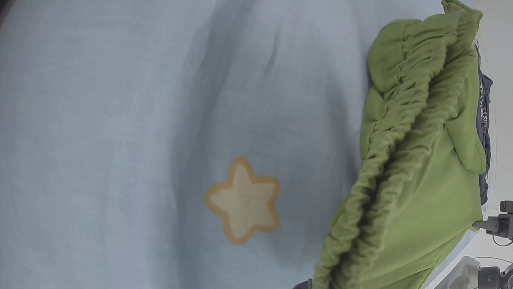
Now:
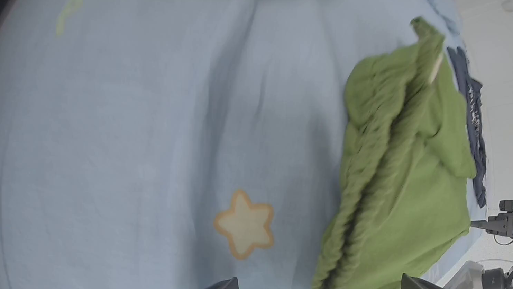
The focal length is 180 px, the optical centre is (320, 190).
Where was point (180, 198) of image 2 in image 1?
[163, 163]
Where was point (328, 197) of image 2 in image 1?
[342, 176]
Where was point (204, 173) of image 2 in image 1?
[196, 133]
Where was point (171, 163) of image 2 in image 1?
[156, 119]
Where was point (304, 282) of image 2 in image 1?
[309, 272]
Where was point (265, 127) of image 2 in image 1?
[276, 84]
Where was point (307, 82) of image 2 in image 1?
[326, 43]
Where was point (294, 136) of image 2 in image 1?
[309, 99]
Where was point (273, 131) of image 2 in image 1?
[284, 90]
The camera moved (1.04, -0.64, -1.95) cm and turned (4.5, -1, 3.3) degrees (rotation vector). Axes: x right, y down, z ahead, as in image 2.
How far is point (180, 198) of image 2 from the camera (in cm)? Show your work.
Same point in image 1: (163, 163)
Lens distortion: too large to triangulate
Depth by eye: about 8.0 cm
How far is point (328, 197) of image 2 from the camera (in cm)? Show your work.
Same point in image 1: (342, 176)
Lens distortion: small
Corrected for the turn = (342, 176) rotated by (-4.5, 1, -3.3) degrees = (345, 189)
Disparity in x = 345 - 328 = 17 px
Pixels from centre = 345 - 320 = 25 px
Depth = (focal length * move right - pixels from centre * move ahead) / disparity = (180 * 1.04 - 25 * (-1.95)) / 17 = (187.2 - (-48.75)) / 17 = 235.95 / 17 = 13.9 cm
